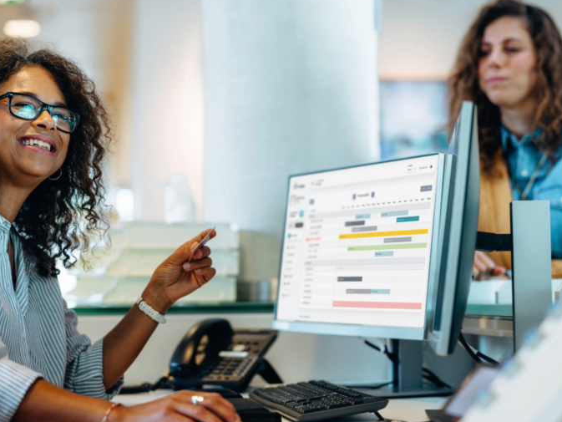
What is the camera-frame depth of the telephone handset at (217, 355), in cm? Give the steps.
Edge pixels: (169, 375), (279, 379)
True size across the view ≈ 24.6 cm
Size in the image = sqrt((279 - 169)^2 + (379 - 375)^2) = 110 px
Focal length ≈ 700 px
Distance from the camera = focal length * true size / size in the image = 700 * 24.6 / 110 = 156.5 cm
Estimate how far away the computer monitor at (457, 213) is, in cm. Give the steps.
Edge pixels: (473, 103), (444, 355)
True size across the view ≈ 37.5 cm
Size in the image = sqrt((473 - 444)^2 + (355 - 103)^2) = 254 px
Distance from the camera = focal length * true size / size in the image = 700 * 37.5 / 254 = 103.3 cm
